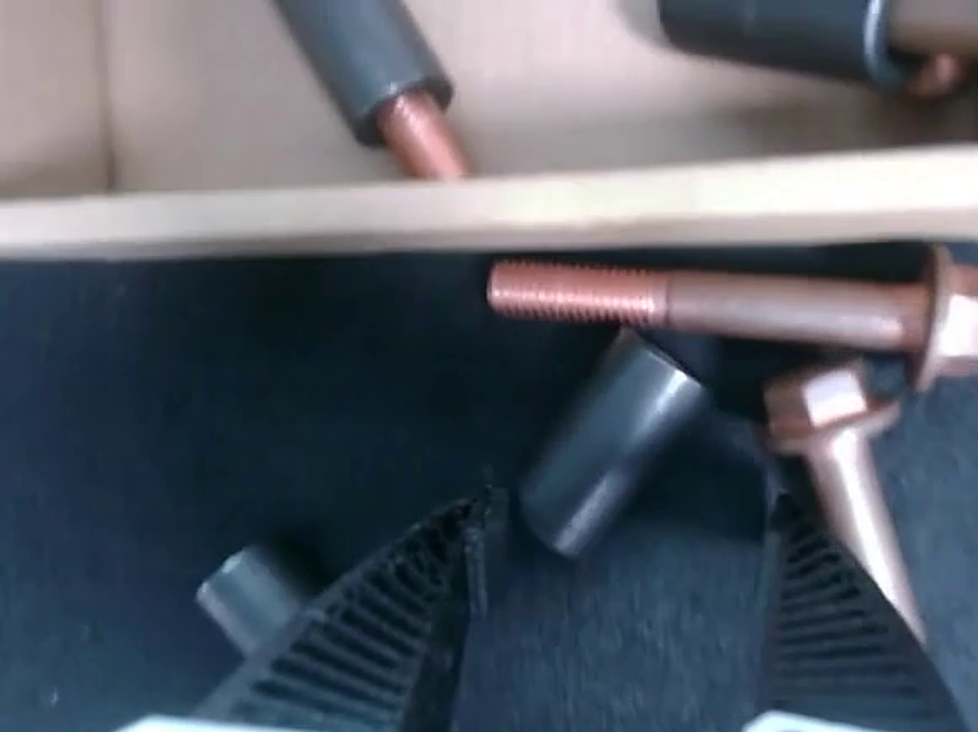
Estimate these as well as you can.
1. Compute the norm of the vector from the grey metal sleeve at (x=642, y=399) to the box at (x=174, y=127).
0.100 m.
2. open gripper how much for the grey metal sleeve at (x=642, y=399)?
0.015 m.
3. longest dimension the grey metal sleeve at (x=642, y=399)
0.037 m.
